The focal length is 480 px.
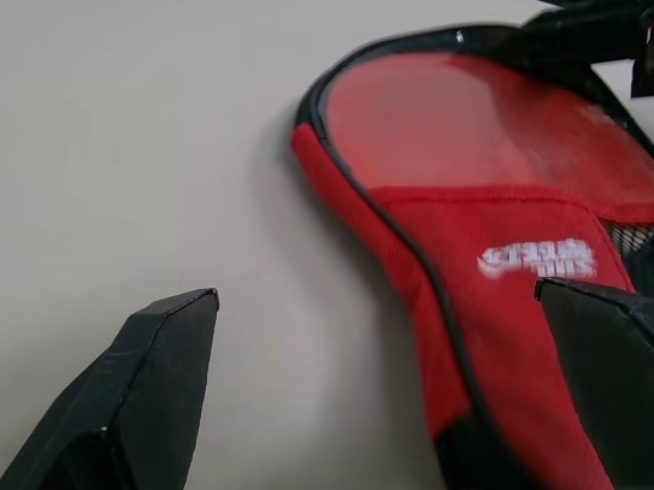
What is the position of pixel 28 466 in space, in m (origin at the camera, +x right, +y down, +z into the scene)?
(-0.035, 0.026, 0.055)

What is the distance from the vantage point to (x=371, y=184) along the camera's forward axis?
174 millimetres

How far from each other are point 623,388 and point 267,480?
0.271 ft

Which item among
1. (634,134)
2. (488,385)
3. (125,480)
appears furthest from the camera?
(634,134)

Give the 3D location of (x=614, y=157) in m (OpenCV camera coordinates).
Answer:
(0.139, -0.043, 0.226)

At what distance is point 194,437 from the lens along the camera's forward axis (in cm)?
8.5

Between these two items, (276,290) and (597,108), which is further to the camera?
(597,108)

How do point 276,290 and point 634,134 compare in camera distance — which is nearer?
point 276,290

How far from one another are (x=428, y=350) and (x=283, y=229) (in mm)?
83

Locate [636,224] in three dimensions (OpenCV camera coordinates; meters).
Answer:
(0.123, -0.008, 0.186)

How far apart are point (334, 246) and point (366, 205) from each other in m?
0.029

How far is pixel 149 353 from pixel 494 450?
7.9 cm

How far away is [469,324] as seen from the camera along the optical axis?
0.421 ft

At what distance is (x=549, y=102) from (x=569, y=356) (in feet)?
0.639

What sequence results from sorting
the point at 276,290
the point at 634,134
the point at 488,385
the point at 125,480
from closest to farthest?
the point at 125,480 → the point at 488,385 → the point at 276,290 → the point at 634,134

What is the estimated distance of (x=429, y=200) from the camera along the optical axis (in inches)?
6.36

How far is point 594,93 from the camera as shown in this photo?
0.252 m

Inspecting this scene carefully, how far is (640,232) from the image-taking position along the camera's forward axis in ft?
0.606

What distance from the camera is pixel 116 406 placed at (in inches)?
2.39

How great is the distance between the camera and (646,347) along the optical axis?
6.9 centimetres

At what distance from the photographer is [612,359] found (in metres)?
0.077

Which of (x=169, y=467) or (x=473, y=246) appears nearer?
(x=169, y=467)

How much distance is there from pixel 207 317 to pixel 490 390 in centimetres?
6.9
